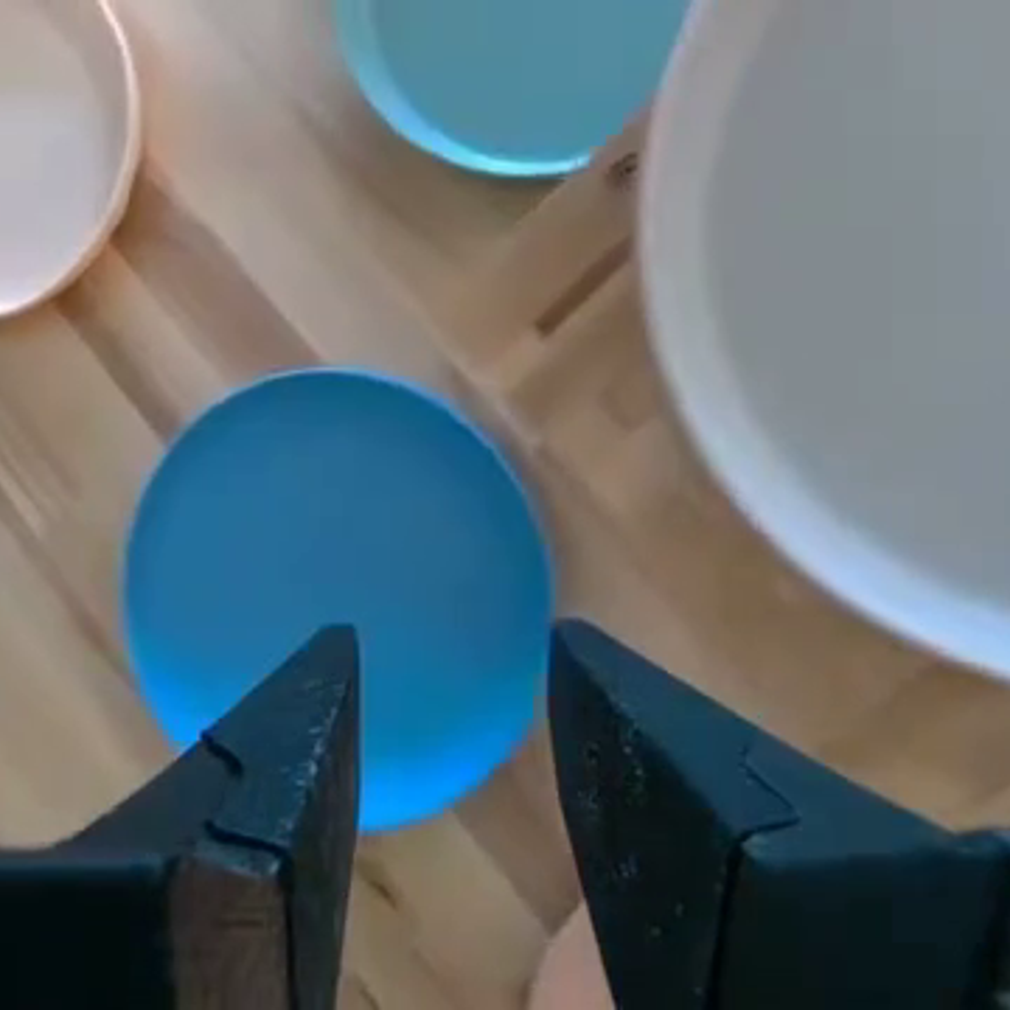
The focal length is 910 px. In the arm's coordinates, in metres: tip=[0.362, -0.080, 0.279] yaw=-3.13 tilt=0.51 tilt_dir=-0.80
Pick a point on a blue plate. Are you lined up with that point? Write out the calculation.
Blue plate: at (332, 514)
Where the gripper would land: (650, 554)
Gap right in the picture ≈ -0.136 m
Gap up in the picture ≈ 0.017 m
Picture right, in the arm's axes = (cos(yaw), sin(yaw)) = (cos(-3.13), sin(-3.13)) = (-1.000, -0.012)
Picture up, in the arm's axes = (-sin(yaw), cos(yaw)) = (0.012, -1.000)
Move = gap right × picture right + gap up × picture up = -0.136 × (-1.000, -0.012) + 0.017 × (0.012, -1.000) = (0.136, -0.015) m
Target = tip + move = (0.362, -0.080) + (0.136, -0.015) = (0.498, -0.095) m
Distance to move = √(0.136² + (-0.015)²) = 0.137 m
Lined up (within 0.02 m)? 0.137 ≥ 0.02, so no
